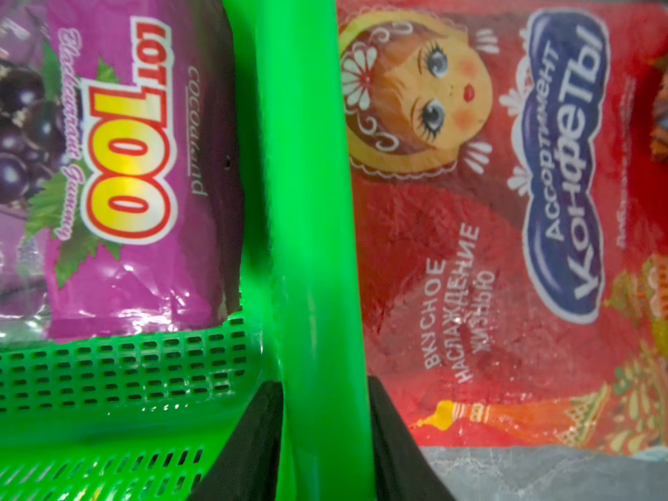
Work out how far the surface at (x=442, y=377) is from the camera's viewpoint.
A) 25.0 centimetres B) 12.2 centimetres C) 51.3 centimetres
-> B
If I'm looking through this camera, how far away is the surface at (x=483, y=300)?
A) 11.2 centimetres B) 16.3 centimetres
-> A
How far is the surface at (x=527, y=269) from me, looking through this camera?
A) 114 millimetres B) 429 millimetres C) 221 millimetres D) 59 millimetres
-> A
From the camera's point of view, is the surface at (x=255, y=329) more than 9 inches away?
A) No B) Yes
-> A
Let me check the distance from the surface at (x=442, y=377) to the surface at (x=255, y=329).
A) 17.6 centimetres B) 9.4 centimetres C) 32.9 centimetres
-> B
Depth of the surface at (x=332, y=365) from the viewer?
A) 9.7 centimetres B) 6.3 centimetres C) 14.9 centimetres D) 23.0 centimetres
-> B
